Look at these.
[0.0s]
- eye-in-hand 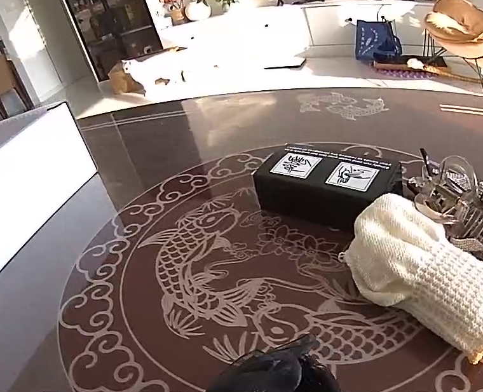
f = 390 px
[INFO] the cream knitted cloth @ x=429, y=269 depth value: 7.2in
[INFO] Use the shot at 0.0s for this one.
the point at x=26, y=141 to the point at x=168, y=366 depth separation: 6.1in
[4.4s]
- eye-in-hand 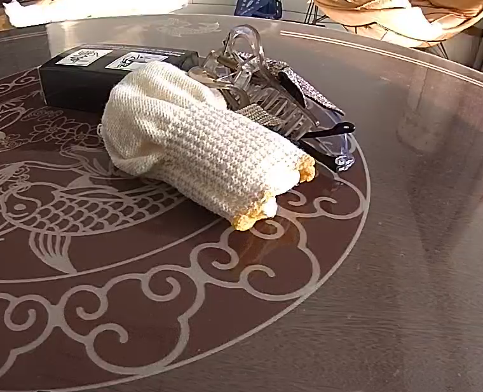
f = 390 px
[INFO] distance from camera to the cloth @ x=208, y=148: 6.6in
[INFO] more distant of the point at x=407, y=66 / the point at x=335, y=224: The point at x=407, y=66
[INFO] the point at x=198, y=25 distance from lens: 17.9in
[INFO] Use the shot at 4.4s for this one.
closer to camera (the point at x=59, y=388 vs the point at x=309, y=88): The point at x=59, y=388
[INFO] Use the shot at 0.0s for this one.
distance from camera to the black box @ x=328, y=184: 10.5in
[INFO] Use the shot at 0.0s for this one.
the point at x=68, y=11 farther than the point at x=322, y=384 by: 122.2in
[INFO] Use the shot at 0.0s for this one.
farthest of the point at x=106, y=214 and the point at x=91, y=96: The point at x=91, y=96
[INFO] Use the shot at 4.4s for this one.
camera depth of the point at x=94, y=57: 9.9in
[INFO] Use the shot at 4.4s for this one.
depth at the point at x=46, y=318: 5.0in
